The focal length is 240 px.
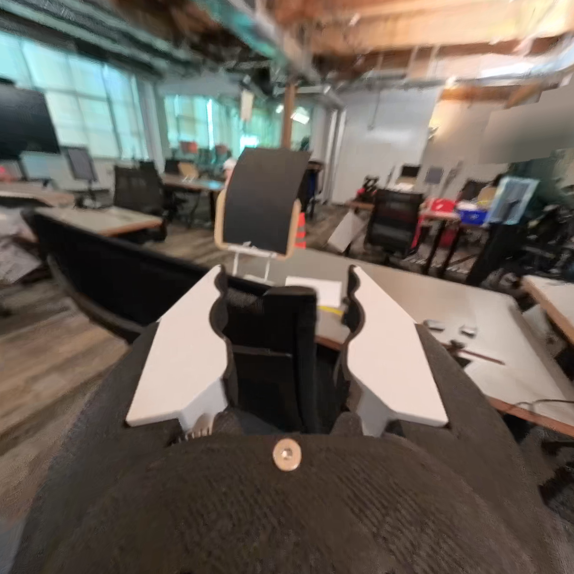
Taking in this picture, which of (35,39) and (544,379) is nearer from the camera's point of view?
(544,379)

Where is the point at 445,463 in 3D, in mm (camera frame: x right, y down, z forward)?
(34, 38, 52)

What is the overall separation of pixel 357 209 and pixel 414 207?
1.033m

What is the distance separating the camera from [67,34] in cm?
425.6

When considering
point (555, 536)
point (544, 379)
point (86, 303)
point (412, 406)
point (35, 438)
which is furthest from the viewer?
point (35, 438)

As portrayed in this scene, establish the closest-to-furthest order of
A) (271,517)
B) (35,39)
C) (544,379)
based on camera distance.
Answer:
(271,517)
(544,379)
(35,39)

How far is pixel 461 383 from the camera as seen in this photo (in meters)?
0.068

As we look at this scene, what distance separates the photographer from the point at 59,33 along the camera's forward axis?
4.182 meters

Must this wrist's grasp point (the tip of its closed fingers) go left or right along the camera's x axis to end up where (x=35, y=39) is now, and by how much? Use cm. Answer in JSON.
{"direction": "left", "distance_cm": 417.1}

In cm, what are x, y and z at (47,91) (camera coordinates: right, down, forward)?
(-444.3, -363.8, 447.7)

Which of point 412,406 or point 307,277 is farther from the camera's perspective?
point 307,277

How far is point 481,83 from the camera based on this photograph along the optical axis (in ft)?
14.384

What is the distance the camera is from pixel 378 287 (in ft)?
0.359

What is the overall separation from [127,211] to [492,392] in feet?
8.609

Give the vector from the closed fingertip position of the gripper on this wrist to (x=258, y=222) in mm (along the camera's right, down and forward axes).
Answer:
(-109, -232, 767)

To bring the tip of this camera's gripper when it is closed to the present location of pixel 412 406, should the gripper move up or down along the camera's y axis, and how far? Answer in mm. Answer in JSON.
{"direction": "down", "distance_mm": 45}

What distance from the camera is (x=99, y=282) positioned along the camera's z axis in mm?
332

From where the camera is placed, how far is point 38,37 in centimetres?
399.9

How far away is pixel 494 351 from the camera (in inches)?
30.26

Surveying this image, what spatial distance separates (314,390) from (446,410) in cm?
21.8

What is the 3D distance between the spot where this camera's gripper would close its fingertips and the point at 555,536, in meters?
1.581

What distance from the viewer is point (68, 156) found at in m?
2.218

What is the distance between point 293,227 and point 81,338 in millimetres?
1705

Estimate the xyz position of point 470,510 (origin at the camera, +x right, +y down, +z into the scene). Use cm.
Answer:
(3.3, 4.0, 4.3)

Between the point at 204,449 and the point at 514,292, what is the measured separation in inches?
144.49

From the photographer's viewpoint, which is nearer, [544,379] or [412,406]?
[412,406]

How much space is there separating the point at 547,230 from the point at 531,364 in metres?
2.097
